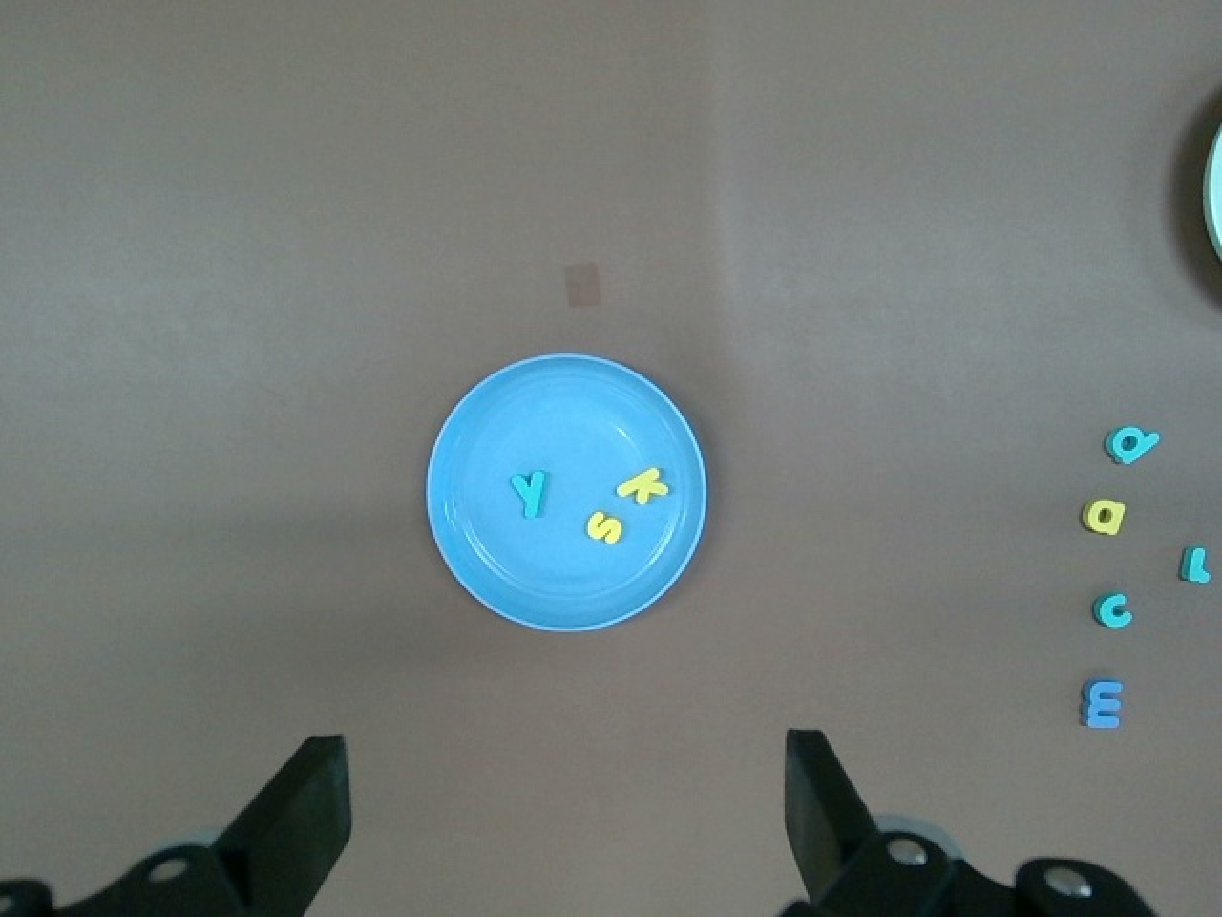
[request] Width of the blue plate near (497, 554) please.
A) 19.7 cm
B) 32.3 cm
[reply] A)
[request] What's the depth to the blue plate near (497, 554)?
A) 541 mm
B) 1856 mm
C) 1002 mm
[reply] A)
